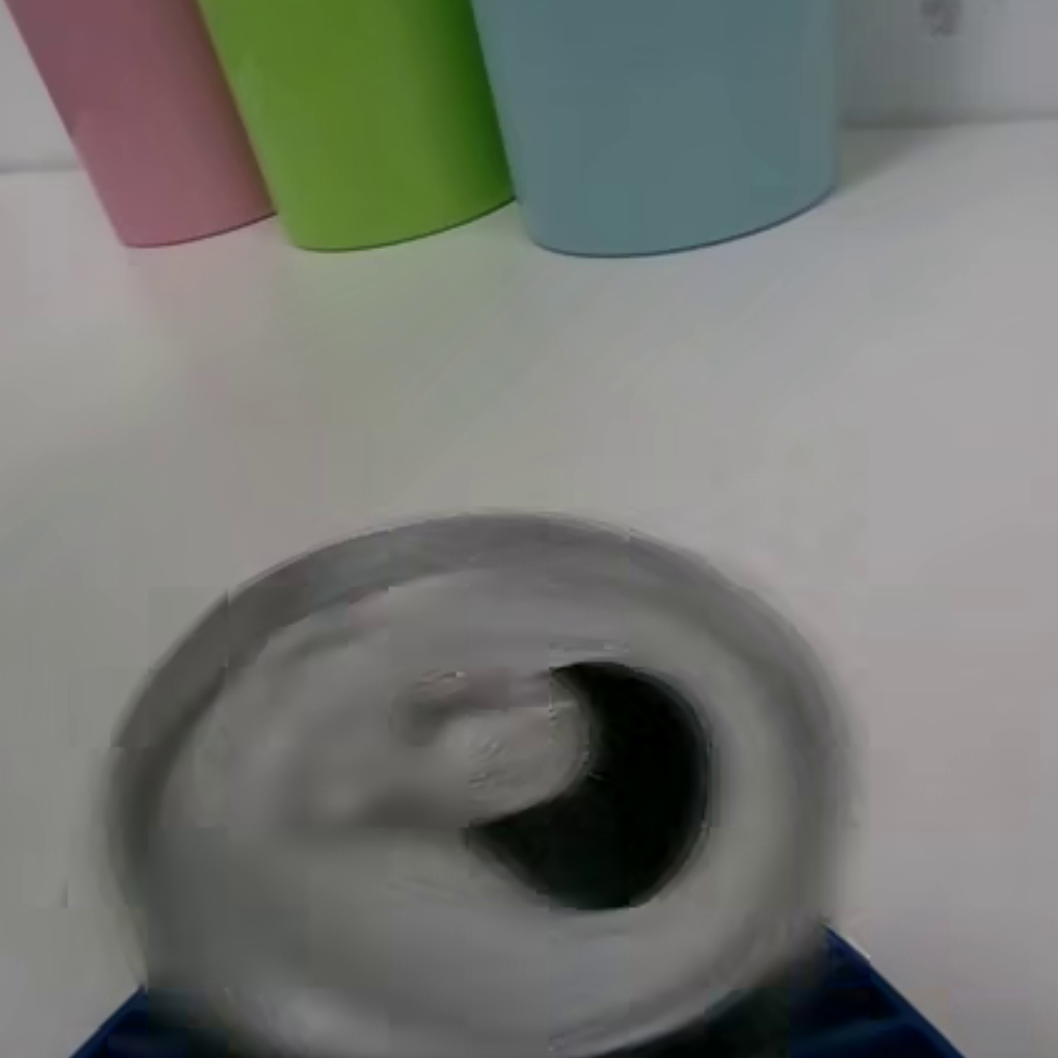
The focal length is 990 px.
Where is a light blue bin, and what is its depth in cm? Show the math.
Position in the image: (653, 16)
Edges: (480, 20), (836, 20)
Size in the image = 836 - 480 = 356 px
Physical size ≈ 14.3 cm
Distance from the camera = focal length · physical size / size in the image = 990 · 14.3 / 356 = 39.8 cm
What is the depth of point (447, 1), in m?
0.454
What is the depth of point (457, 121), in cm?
48.4
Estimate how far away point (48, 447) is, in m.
0.396
